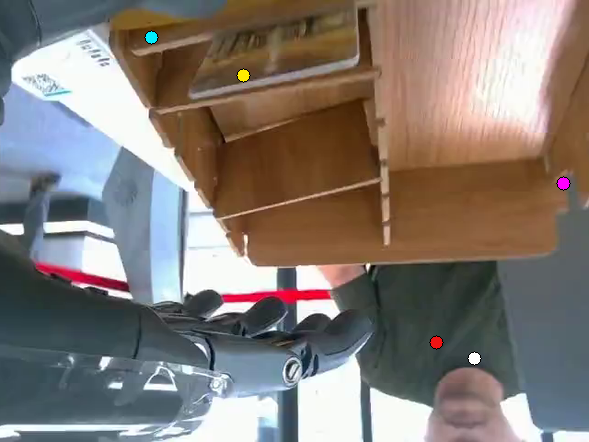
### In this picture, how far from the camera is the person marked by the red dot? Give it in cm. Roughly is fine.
It's 80 centimeters away.

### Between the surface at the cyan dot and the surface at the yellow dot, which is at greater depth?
The surface at the cyan dot, it's more distant.

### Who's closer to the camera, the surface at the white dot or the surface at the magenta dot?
Going with the surface at the magenta dot.

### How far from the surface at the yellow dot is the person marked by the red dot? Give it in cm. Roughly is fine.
Roughly 79 centimeters in a straight line.

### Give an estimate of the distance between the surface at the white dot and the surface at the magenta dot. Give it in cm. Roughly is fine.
Roughly 64 centimeters in a straight line.

